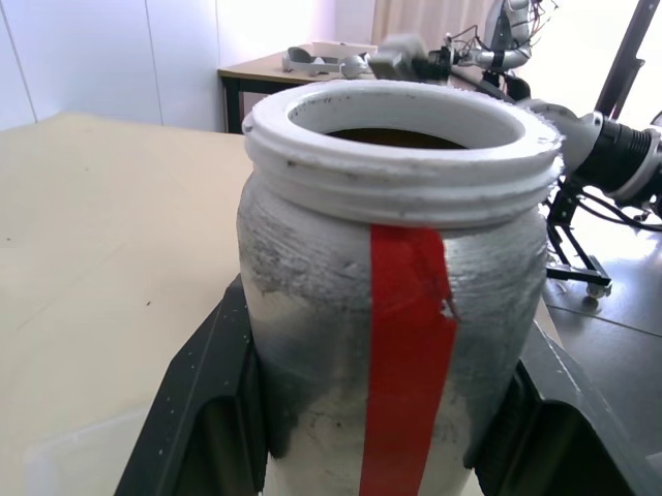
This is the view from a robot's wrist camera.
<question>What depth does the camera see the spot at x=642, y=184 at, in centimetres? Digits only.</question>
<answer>31.4</answer>
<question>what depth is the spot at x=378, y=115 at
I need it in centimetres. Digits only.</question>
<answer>6.8</answer>
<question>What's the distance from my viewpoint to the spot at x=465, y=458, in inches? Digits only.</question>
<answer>2.6</answer>
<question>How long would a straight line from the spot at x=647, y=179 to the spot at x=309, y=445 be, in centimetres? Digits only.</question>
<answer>36.1</answer>
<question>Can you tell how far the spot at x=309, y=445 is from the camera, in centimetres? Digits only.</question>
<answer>6.4</answer>
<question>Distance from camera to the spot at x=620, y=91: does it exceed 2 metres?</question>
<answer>no</answer>
